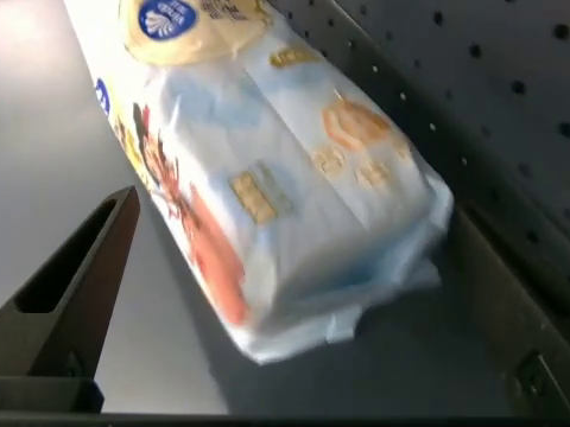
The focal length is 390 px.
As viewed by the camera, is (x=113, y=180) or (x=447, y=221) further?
(x=113, y=180)

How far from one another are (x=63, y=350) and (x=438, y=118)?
0.20 metres

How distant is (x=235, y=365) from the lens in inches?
7.22

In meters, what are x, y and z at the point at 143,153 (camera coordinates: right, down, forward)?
(-0.052, -0.022, 0.139)

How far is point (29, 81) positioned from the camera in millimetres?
263

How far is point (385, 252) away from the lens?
0.387 ft

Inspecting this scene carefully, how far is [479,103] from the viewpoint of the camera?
0.18 metres

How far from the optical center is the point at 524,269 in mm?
93

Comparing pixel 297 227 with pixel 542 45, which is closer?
pixel 297 227

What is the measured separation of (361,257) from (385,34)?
155 mm

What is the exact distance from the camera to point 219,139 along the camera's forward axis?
0.388 feet

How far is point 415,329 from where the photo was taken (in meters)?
0.20

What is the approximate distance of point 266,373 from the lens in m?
0.18

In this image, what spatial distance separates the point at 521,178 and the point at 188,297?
16.4 centimetres

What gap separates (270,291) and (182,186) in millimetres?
44

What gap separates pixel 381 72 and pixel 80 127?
0.629 feet

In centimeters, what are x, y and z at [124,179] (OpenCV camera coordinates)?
(-9.6, -2.0, 22.7)

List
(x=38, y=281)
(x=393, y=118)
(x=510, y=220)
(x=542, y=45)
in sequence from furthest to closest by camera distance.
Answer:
(x=393, y=118)
(x=510, y=220)
(x=542, y=45)
(x=38, y=281)

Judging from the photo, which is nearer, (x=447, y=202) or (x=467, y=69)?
(x=447, y=202)

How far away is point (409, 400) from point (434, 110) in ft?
0.47

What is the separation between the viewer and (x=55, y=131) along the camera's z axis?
0.24m

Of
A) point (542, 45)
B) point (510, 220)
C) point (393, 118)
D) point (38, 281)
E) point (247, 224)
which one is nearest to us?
point (38, 281)

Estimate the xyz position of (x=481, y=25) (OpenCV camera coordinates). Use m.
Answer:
(0.079, -0.076, 0.164)
